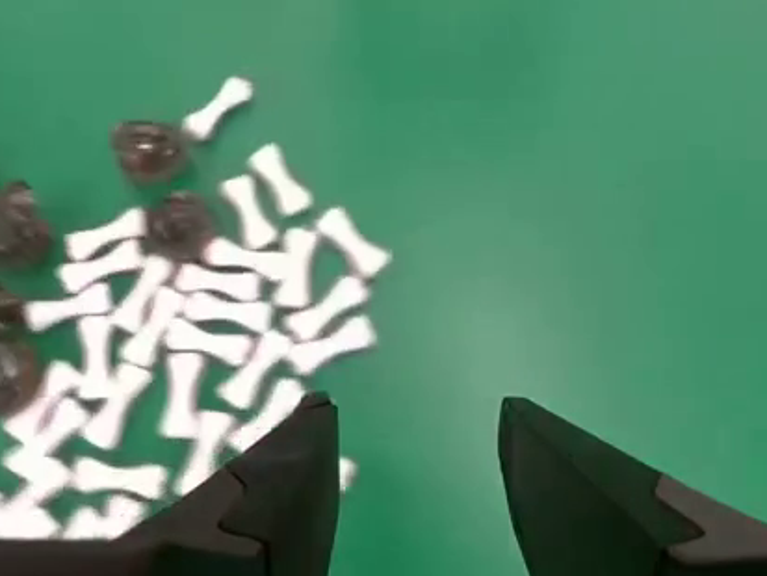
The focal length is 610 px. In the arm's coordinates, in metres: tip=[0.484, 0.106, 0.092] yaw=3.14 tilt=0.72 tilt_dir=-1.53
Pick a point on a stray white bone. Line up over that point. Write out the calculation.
Stray white bone: pixel (90, 303)
Going straight down, the gripper lands at: (406, 469)
Error right in the image ≈ -0.095 m
Error up in the image ≈ 0.047 m
Image right, in the arm's axes = (cos(yaw), sin(yaw)) = (cos(3.14), sin(3.14)) = (-1.000, 0.002)
Image up, in the arm's axes = (-sin(yaw), cos(yaw)) = (-0.002, -1.000)
Move = error right × image right + error up × image up = -0.095 × (-1.000, 0.002) + 0.047 × (-0.002, -1.000) = (0.095, -0.047) m
Target = tip + move = (0.484, 0.106) + (0.095, -0.047) = (0.579, 0.059) m
Length of the move = √(0.095² + (-0.047)²) = 0.106 m
Already lined up (within 0.02 m)? 0.106 ≥ 0.02, so no
